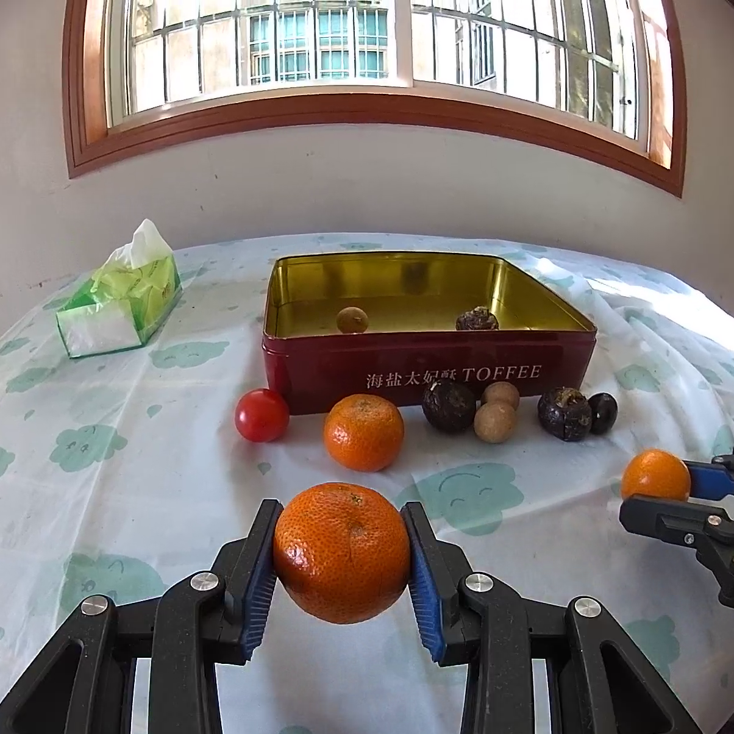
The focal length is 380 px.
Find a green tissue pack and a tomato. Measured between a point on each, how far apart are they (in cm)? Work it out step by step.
Green tissue pack: at (119, 299), depth ≈ 28.3 cm
Tomato: at (262, 414), depth ≈ 20.0 cm
Offset in the image plane ≈ 18.7 cm
Depth offset = 28.3 - 20.0 = 8.3 cm
Straight-line distance = sqrt(offset in the image plane^2 + depth offset^2) = sqrt(18.7^2 + 8.3^2) = 20.5 cm
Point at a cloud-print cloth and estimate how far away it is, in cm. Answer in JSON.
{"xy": [94, 488], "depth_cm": 18.2}
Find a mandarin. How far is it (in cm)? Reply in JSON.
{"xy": [342, 552], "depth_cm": 8.9}
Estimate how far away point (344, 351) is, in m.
0.21
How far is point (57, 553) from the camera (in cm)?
14.5
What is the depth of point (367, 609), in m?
0.09
